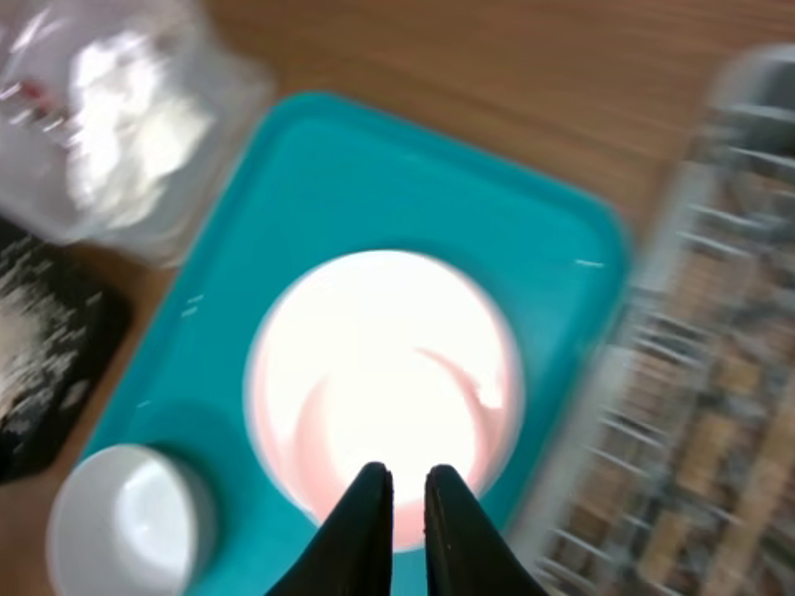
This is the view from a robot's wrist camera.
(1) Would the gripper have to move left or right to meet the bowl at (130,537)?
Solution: Left!
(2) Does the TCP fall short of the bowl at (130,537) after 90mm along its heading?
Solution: Yes
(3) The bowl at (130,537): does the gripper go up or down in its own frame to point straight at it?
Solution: Down
